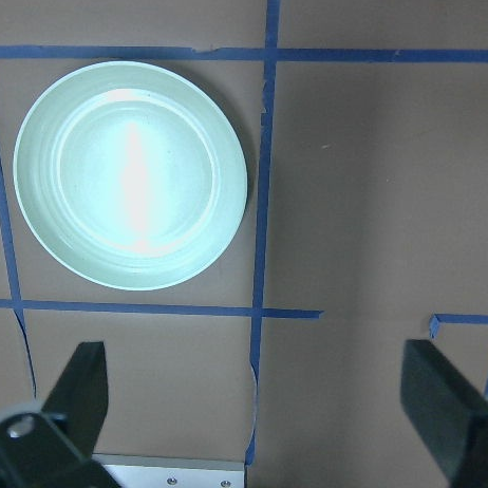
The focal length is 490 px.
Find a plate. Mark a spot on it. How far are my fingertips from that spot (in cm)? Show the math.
Where the fingertips would meet: at (252, 353), depth ≈ 15.9 cm
Plate: at (130, 170), depth ≈ 42.8 cm
Ahead = object depth − fingertip depth = 42.8 − 15.9 = 26.9 cm
Right of the fingertips ≈ -8.7 cm
Down from the fingertips ≈ -9.3 cm
Straight-line distance = √(ahead² + right² + down²) = √(26.9² + (-8.7)² + (-9.3)²) = 29.8 cm
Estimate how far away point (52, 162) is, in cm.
42.4
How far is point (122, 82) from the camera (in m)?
0.39
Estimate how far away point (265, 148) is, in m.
0.42
